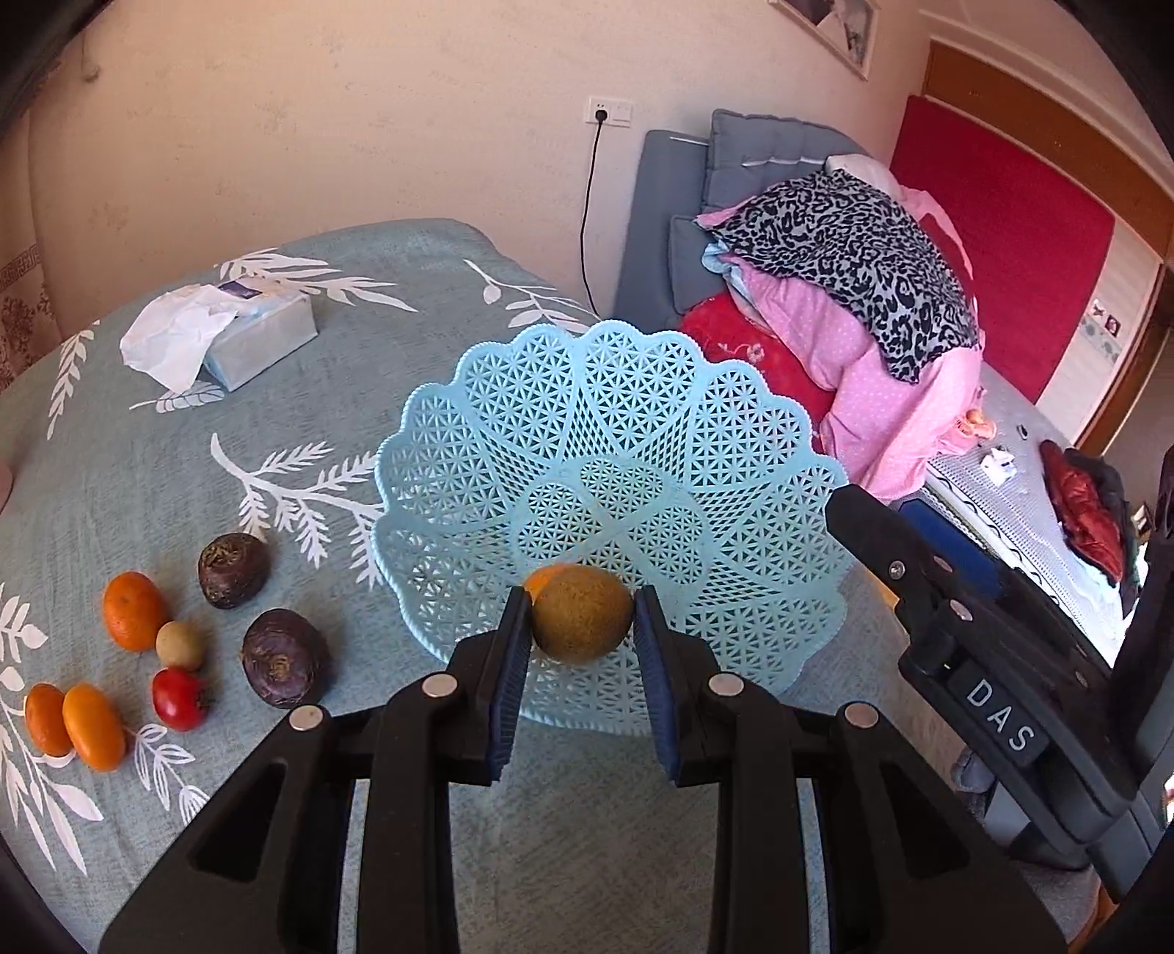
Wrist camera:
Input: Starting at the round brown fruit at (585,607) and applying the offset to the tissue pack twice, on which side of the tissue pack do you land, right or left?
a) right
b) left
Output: b
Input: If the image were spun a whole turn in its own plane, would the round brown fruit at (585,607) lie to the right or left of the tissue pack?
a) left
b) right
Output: b
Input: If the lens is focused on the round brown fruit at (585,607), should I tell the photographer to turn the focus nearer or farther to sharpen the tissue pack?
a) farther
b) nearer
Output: a
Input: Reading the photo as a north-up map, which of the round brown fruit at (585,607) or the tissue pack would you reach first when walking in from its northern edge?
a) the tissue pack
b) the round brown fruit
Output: a
